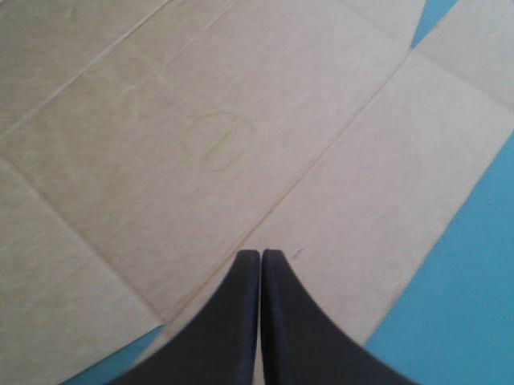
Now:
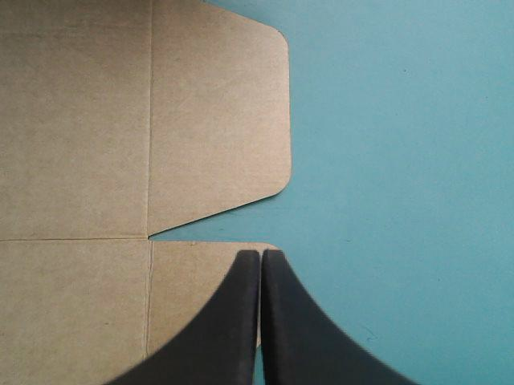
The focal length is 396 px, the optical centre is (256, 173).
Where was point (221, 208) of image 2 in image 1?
hidden
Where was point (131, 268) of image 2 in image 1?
hidden
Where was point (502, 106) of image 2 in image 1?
out of view
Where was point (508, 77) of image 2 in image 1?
out of view
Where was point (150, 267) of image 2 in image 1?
hidden
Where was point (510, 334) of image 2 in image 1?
out of view
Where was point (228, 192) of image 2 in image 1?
hidden
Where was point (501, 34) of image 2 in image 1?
out of view
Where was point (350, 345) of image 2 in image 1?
on the gripper
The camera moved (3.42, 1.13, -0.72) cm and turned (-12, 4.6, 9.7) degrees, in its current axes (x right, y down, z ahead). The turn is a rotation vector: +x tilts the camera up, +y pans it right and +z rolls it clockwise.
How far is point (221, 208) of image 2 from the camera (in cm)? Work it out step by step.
Same point in image 1: hidden, so can't triangulate
Depth ~ 27.6 cm
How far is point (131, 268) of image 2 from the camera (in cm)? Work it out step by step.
Same point in image 1: hidden, so can't triangulate
Depth ~ 25.7 cm
